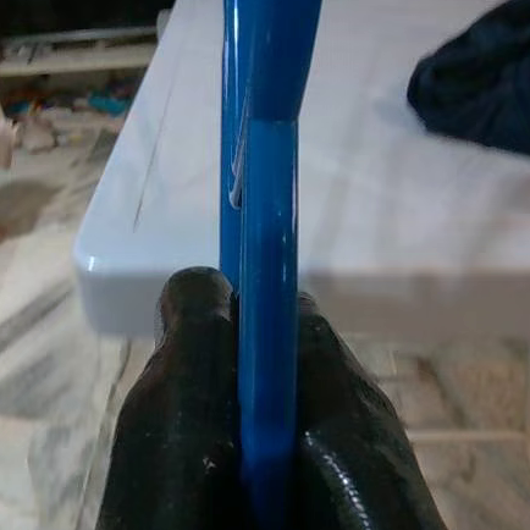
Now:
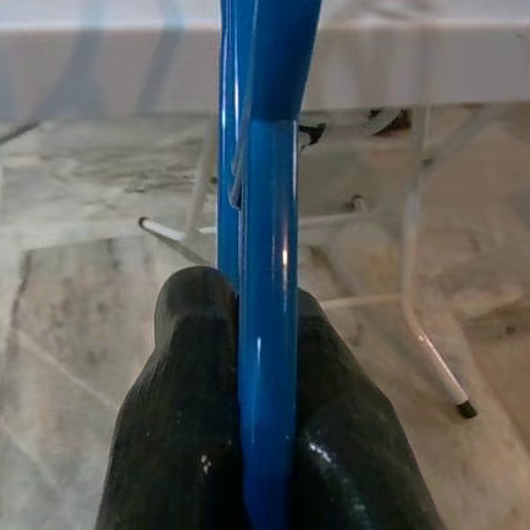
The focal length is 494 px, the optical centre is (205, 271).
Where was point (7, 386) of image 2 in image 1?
[96, 476]
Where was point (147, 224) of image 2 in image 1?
hidden
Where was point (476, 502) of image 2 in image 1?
out of view
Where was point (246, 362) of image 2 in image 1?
on the gripper
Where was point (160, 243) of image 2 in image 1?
hidden
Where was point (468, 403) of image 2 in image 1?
out of view
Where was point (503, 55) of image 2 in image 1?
out of view
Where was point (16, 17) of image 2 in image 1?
[132, 251]
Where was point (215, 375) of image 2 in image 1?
on the gripper
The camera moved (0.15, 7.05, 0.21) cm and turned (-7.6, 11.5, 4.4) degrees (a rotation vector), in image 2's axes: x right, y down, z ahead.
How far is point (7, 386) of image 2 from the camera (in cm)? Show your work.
Same point in image 1: (96, 476)
Lens distortion: small
Without the rotation = (96, 476) rotated by (7.6, -11.5, -4.4) degrees = (8, 424)
Disparity in y = 424 - 386 = 38 px
Pixels from centre = 424 - 271 = 153 px
Depth = (focal length * move down - pixels from centre * move ahead) / disparity = (494 * 7.05 - 153 * 0.21) / 38 = (3482.7 - 32.13) / 38 = 3450.57 / 38 = 90.8 cm
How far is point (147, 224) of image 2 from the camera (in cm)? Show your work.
Same point in image 1: hidden, so can't triangulate
Estimated depth: about 114.6 cm
